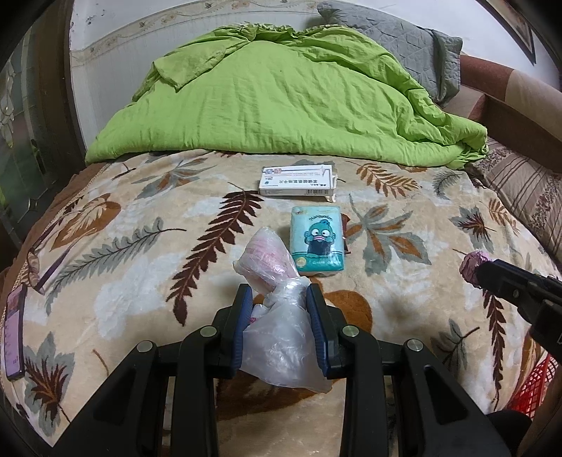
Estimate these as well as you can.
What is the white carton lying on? The white carton is lying on a leaf-patterned bedspread.
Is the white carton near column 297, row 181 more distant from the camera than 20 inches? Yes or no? No.
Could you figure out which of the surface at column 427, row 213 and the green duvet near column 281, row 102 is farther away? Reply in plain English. Of the surface at column 427, row 213 and the green duvet near column 281, row 102, the camera is farther from the green duvet near column 281, row 102.
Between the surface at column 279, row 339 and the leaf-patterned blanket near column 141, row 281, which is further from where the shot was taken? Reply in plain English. From the camera's viewpoint, the farther of the leaf-patterned blanket near column 141, row 281 and the surface at column 279, row 339 is the leaf-patterned blanket near column 141, row 281.
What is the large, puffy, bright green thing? A duvet or quilt
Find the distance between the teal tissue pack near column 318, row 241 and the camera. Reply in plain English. Looking through the camera, the teal tissue pack near column 318, row 241 is about 8.7 inches away.
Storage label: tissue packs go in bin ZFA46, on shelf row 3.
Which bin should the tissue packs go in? Bin ZFA46
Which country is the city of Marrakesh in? Marrakesh is in Morocco.
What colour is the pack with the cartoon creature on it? The pack is teal blue.
